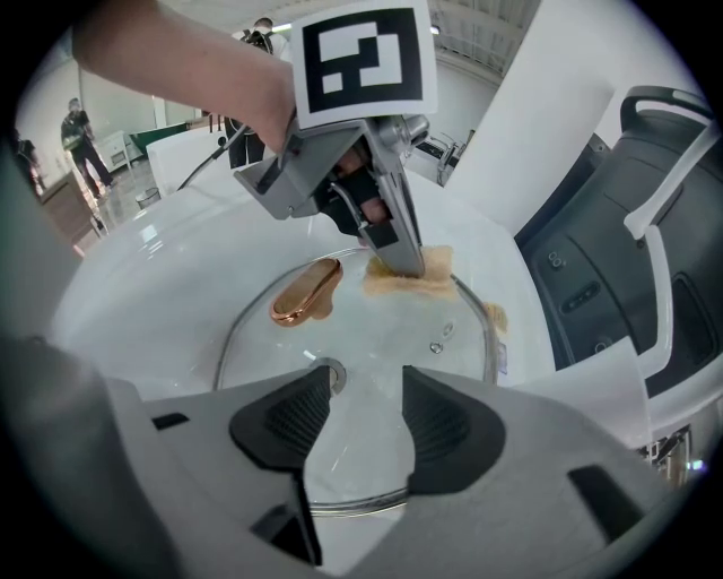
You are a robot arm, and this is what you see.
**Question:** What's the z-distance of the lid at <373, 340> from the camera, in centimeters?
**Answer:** 23.4 cm

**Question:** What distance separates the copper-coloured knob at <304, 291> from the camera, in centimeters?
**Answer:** 12.9 cm

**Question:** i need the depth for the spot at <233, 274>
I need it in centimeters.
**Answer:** 23.3 cm

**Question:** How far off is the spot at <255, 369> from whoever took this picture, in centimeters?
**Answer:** 18.8 cm

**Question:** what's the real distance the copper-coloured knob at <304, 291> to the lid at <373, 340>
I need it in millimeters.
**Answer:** 143 mm

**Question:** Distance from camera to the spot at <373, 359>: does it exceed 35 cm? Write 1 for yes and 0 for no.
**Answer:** 0

